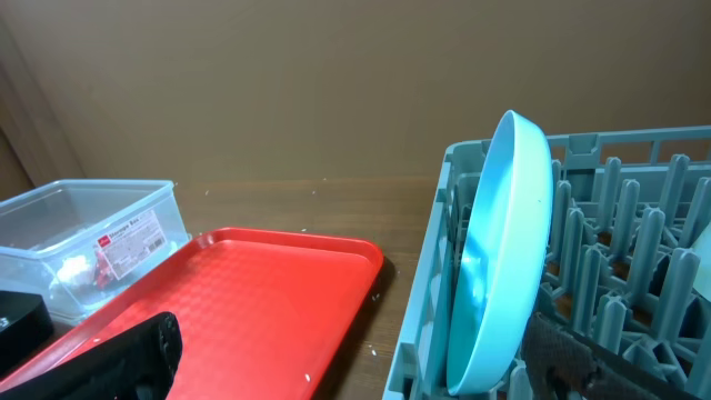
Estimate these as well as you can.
(1) In this picture, how far from the camera is the spot at pixel [680, 92]? No need to be exact.
Solution: approx. 466 millimeters
(2) In this picture, how far from the camera is the spot at pixel [697, 289]? No need to be exact.
Solution: approx. 239 millimeters
(3) In this picture, how far from the camera is the spot at pixel [88, 66]? No need to be exact.
Solution: approx. 737 millimeters
